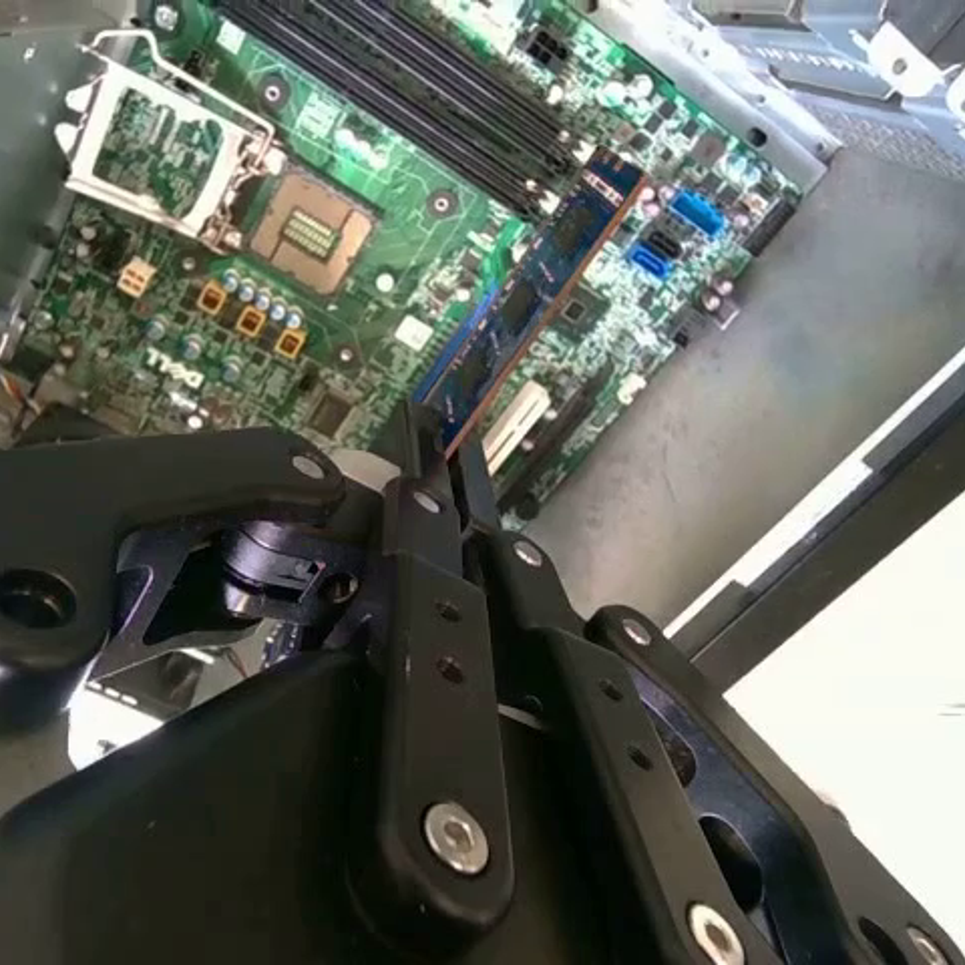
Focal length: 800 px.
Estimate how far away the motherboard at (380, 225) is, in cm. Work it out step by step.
Real size ≈ 26.3 cm
Edges: (70, 153), (735, 308)
Size in pixels = √((735 − 70)² + (308 − 153)²) = 683 px
Distance from the camera = focal length × real size / size in pixels = 800 × 26.3 / 683 = 30.8 cm
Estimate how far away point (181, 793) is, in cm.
6.3
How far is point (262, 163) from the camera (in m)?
0.30
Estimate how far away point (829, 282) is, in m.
0.28
